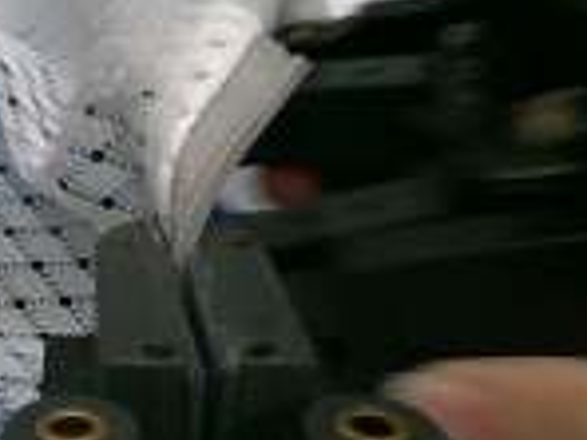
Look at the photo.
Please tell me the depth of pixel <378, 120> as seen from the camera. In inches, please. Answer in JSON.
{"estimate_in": 7}
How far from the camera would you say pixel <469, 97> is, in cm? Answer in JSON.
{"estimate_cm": 14}
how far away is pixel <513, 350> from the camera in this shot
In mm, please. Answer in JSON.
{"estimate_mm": 116}
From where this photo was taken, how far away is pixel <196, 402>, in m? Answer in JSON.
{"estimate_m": 0.08}
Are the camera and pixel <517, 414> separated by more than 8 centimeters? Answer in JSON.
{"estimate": true}
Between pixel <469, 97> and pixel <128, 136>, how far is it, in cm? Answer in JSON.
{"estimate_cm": 5}
